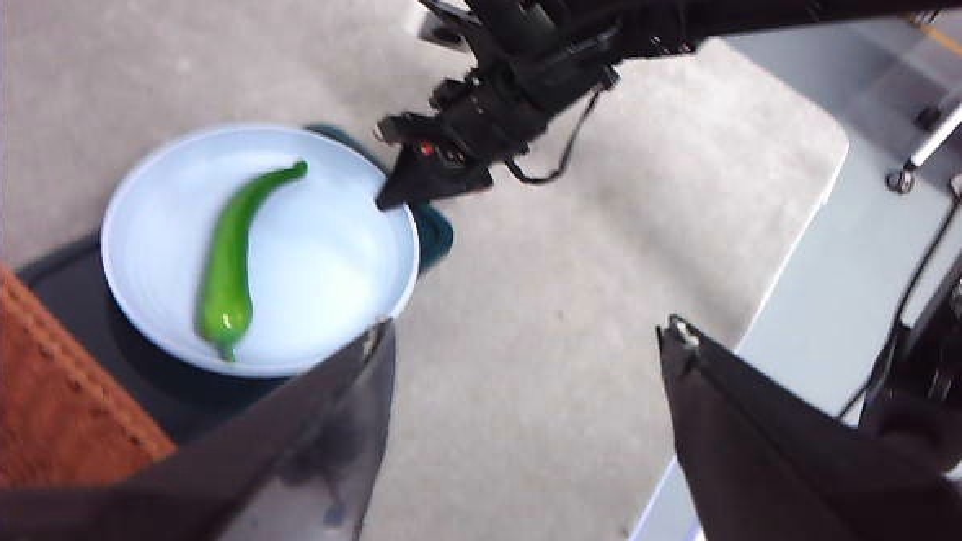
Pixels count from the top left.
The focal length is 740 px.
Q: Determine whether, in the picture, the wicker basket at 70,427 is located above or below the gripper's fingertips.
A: Below
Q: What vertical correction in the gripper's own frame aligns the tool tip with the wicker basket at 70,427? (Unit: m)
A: Down by 0.178 m
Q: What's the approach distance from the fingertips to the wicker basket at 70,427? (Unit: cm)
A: ~20.5 cm
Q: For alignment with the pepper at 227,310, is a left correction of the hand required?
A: Yes
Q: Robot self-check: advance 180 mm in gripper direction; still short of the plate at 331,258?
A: Yes
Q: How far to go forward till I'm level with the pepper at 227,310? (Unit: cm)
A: ~30.4 cm
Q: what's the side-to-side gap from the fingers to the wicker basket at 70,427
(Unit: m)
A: Left by 0.239 m
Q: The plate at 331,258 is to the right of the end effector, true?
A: No
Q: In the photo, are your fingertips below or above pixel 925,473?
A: Above
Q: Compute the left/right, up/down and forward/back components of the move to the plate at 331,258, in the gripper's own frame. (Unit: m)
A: Left by 0.148 m, then down by 0.167 m, then forward by 0.385 m
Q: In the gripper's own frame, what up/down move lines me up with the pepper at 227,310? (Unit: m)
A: Down by 0.164 m
